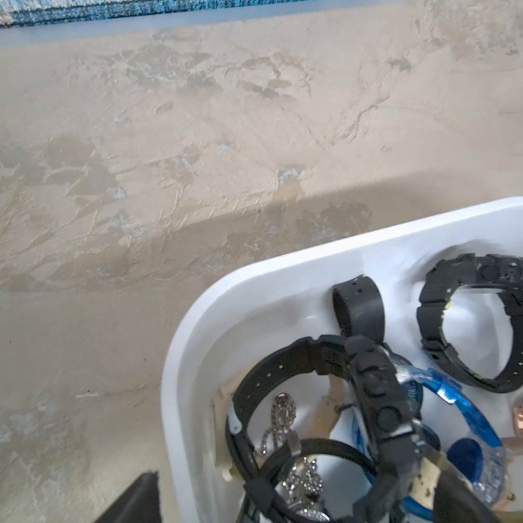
fingertip approach offset of the watch at pixel [504, 273]: 11.2 cm
lateral correction for the watch at pixel [504, 273]: Right
